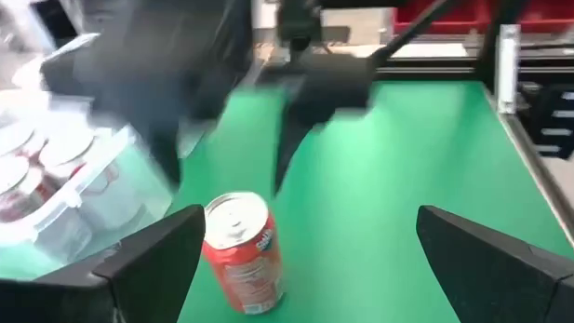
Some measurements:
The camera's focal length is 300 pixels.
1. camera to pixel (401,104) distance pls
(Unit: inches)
21.4 in
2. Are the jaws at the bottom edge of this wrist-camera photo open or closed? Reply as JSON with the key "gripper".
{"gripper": "open"}
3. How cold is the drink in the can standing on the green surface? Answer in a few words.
Can't tell from the photo.
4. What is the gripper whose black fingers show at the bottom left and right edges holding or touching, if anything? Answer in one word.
Nothing
